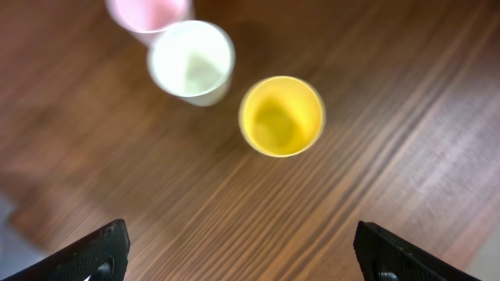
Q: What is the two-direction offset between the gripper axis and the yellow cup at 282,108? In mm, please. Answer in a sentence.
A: Aligning the claw with the yellow cup at 282,108 in gripper coordinates takes 41 mm right and 25 mm down.
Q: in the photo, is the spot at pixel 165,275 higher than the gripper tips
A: No.
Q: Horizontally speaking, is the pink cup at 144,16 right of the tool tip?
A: No.
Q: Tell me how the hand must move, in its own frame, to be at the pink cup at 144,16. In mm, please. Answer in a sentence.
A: The fingertips will meet the pink cup at 144,16 after a gripper-frame move of 125 mm left, 80 mm up and 263 mm forward.
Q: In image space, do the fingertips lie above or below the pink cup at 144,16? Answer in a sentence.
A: The fingertips appear below the pink cup at 144,16 in the image.
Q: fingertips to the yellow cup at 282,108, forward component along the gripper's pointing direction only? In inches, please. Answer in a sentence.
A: Along where the gripper points, the separation between its tips and the yellow cup at 282,108 is 9.1 in.
